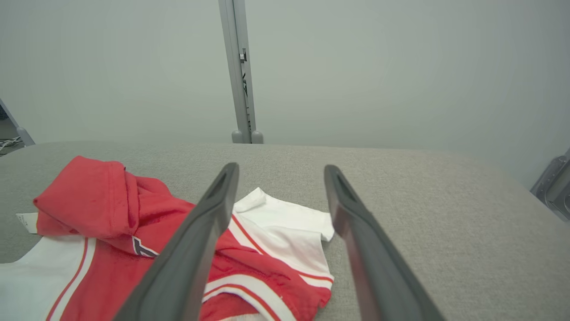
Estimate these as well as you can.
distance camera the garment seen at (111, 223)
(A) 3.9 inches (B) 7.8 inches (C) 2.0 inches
B
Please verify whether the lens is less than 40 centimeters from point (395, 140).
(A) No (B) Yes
A
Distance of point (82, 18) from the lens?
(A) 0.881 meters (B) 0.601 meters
B
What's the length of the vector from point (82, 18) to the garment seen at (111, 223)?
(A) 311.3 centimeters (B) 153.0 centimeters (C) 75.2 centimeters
C
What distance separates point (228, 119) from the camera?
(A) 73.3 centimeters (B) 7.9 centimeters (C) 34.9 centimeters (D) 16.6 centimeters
A
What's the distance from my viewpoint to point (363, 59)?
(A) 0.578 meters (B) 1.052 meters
A
